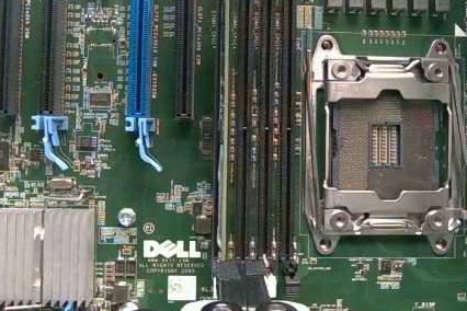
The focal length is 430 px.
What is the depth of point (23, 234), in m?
0.19
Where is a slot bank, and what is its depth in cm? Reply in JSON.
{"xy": [270, 110], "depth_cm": 20.6}
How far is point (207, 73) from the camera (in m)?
0.21
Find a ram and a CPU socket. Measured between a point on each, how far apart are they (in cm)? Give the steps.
Ram: at (225, 110), depth ~ 20.0 cm
CPU socket: at (385, 137), depth ~ 20.8 cm
Difference across the image ~ 7.9 cm
Depth difference = 20.8 - 20.0 = 0.8 cm
Distance = sqrt(difference across the image**2 + depth difference**2) = sqrt(7.9**2 + 0.8**2) = 7.9 cm
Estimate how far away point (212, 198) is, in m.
0.20
